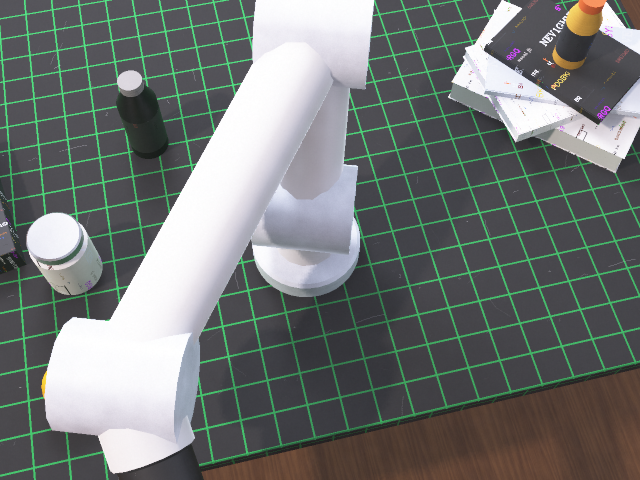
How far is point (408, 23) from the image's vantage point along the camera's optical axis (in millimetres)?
1199

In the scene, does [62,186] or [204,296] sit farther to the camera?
[62,186]

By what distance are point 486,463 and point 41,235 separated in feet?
3.759

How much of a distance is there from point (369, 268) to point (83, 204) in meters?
0.381

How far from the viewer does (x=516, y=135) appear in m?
1.060

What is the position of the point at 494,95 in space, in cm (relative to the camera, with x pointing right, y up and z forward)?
(23.0, 19.1, 107.4)

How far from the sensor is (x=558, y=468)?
67.71 inches

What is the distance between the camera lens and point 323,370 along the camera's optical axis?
37.86 inches

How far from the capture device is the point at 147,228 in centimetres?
104.5

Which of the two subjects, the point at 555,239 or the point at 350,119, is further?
the point at 350,119

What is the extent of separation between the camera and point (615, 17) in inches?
44.72

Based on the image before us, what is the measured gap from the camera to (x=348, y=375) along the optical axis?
3.146 ft

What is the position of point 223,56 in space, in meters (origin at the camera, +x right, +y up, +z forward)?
(-0.139, 0.264, 1.170)

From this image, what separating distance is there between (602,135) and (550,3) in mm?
202

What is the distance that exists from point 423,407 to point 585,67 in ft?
1.630

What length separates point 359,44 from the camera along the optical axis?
76.5cm

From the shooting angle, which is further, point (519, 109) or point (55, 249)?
point (519, 109)
